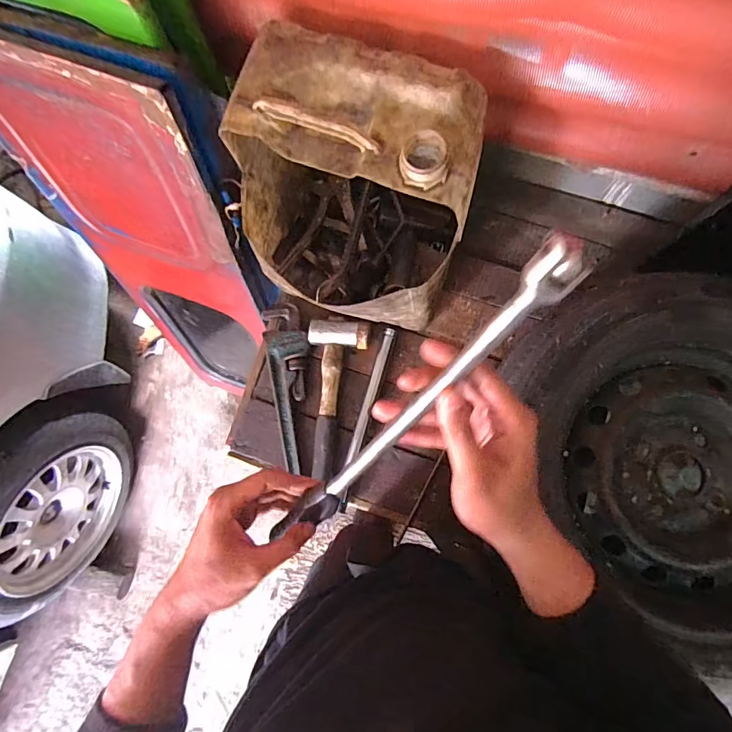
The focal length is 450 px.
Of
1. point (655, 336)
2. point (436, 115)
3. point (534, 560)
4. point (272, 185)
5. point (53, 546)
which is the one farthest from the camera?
point (53, 546)

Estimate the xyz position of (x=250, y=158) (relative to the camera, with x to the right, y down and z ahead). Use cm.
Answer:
(-14.6, -26.9, 61.0)

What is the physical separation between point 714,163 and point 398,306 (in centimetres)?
45.0

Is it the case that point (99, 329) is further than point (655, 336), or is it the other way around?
point (99, 329)

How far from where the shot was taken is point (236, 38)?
0.610 metres

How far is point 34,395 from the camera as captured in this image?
110.5cm

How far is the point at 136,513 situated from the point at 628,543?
1.477 meters

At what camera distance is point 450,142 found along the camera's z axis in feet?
1.644

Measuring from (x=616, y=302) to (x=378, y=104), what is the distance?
37.2cm

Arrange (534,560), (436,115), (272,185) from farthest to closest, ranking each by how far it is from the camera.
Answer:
1. (272,185)
2. (436,115)
3. (534,560)

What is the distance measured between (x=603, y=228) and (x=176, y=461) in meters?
1.404

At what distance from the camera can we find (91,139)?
0.637 meters

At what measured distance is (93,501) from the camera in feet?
4.477

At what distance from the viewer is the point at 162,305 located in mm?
1063

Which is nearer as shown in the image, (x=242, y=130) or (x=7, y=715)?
(x=242, y=130)

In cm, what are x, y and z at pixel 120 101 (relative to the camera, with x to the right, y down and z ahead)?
(-27.4, -29.8, 54.8)

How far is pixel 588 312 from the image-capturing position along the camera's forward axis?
0.549m

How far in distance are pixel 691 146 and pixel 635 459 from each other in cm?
41.3

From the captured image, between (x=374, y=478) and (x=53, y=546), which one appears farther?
(x=53, y=546)

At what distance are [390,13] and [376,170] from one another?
0.176m

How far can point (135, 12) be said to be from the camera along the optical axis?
506 mm

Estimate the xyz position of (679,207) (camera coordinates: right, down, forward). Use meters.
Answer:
(0.518, -0.257, 0.698)

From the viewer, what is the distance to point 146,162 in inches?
24.85
